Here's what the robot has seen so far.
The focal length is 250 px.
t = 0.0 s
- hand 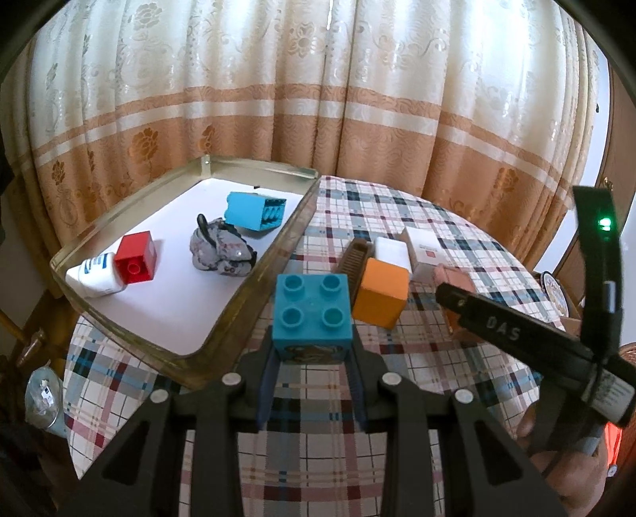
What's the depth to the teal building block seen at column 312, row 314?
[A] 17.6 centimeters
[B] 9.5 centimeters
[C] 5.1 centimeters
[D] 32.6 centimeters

B

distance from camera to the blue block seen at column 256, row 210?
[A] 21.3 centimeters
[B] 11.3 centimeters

A

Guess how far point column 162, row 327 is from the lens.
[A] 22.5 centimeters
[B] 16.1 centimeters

B

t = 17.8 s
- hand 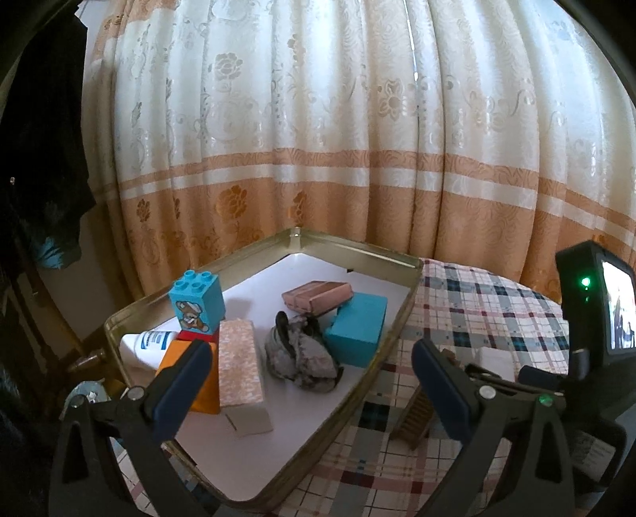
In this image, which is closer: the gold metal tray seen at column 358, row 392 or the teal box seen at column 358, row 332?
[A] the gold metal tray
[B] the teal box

A

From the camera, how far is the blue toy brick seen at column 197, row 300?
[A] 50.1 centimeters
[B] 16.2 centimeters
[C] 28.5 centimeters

B

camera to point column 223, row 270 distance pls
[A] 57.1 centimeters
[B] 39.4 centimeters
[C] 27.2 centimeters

C

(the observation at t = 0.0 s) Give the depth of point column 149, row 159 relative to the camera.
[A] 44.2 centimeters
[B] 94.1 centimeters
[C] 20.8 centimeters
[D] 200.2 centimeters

A

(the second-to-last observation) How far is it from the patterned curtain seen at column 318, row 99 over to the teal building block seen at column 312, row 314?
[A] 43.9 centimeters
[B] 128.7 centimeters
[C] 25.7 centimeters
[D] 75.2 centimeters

A

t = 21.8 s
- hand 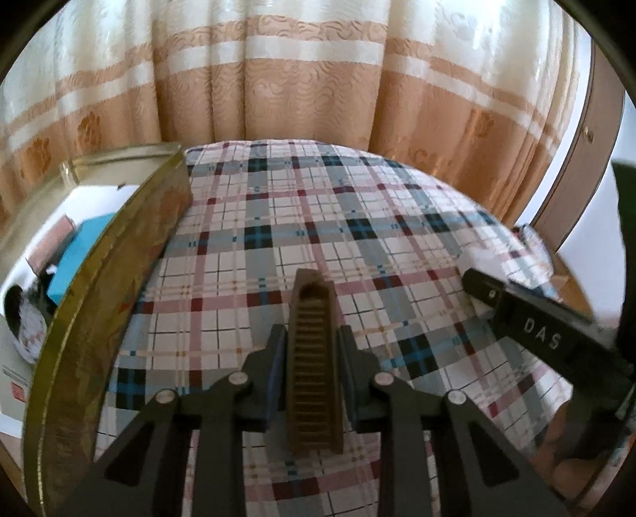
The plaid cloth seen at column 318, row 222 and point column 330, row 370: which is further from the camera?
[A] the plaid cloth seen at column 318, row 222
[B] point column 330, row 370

A

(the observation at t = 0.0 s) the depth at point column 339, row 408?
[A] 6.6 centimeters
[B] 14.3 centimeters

B

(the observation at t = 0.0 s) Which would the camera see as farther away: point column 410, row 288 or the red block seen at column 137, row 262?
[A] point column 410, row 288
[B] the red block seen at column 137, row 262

A

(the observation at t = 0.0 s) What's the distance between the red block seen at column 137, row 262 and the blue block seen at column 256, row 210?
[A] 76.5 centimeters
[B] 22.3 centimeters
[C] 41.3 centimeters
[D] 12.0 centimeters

D

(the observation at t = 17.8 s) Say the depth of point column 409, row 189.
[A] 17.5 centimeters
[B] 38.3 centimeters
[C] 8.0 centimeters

B

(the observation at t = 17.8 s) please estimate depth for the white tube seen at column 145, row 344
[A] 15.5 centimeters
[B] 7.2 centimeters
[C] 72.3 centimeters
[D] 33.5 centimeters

A

